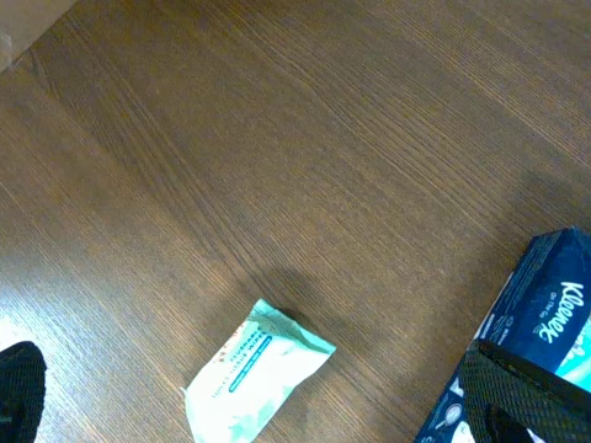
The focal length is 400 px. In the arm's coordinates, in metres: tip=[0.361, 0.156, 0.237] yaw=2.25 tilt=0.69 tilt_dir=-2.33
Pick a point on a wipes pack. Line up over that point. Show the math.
Wipes pack: pixel (271, 355)
Spot straight below the gripper: (296, 331)
Offset right in the image ≈ -0.018 m
Offset up in the image ≈ -0.016 m
Image right, in the arm's axes = (cos(yaw), sin(yaw)) = (cos(2.25), sin(2.25)) = (-0.628, 0.778)
Image up, in the arm's axes = (-sin(yaw), cos(yaw)) = (-0.778, -0.628)
Move = offset right × image right + offset up × image up = -0.018 × (-0.628, 0.778) + (-0.016) × (-0.778, -0.628) = (0.024, -0.004) m
New position = tip + move = (0.361, 0.156) + (0.024, -0.004) = (0.385, 0.152) m
Length of the move = √(0.024² + (-0.004)²) = 0.024 m
Lined up before the move (within 0.02 m)? 0.024 ≥ 0.02, so no
